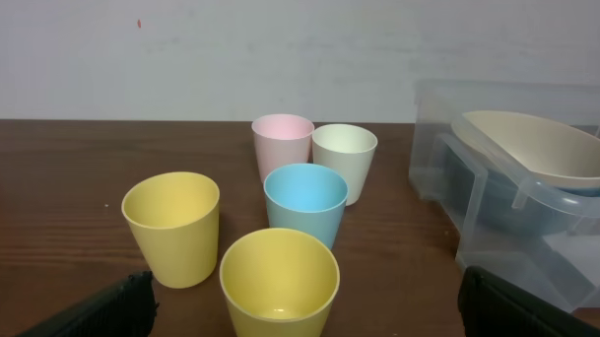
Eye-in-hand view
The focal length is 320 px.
Depth check: which is nearer the camera, point (339, 308) or point (115, 173)? point (339, 308)
What depth does the camera see point (280, 165) at? approximately 0.375 meters
Which has the lower depth value, point (382, 79) or point (166, 174)? point (166, 174)
between point (177, 181) and point (62, 333) which is further from camera point (177, 181)
Could you work out the distance between point (382, 79) and point (166, 174)? approximately 0.425 meters
Compute the norm of the vector from point (177, 181) to point (280, 165). approximately 0.124 meters
Could you tell me how far apart point (62, 333) and point (115, 173) really are? approximately 0.431 meters
